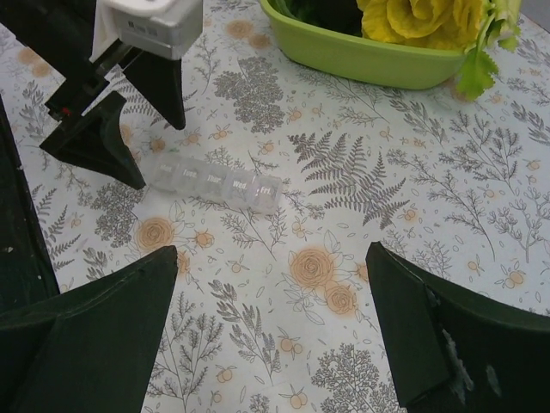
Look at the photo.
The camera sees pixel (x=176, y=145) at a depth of 41 centimetres.
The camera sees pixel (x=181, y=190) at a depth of 38 centimetres.
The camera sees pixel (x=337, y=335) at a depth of 32 centimetres.
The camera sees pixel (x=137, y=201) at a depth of 38 centimetres.
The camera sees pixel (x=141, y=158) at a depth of 40 centimetres.
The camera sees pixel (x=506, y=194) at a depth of 37 centimetres.
